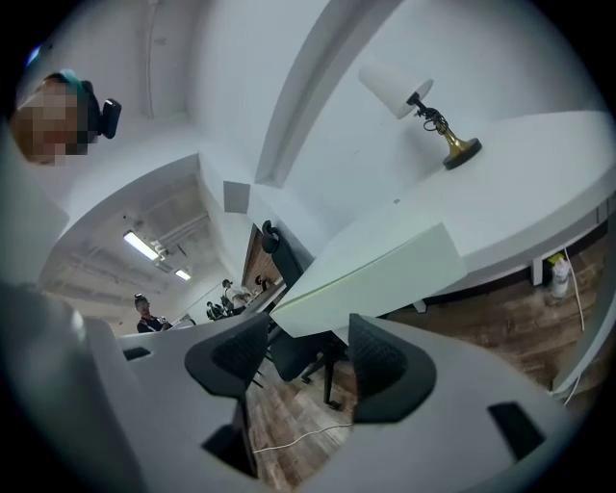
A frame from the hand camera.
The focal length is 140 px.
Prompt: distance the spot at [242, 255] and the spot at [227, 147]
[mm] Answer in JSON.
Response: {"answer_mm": 2037}

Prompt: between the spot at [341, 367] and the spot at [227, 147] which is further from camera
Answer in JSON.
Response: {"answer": "spot at [227, 147]"}

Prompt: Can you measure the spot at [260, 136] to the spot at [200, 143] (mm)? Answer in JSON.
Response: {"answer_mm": 779}

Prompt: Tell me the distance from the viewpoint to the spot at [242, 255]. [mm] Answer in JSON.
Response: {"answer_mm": 2643}

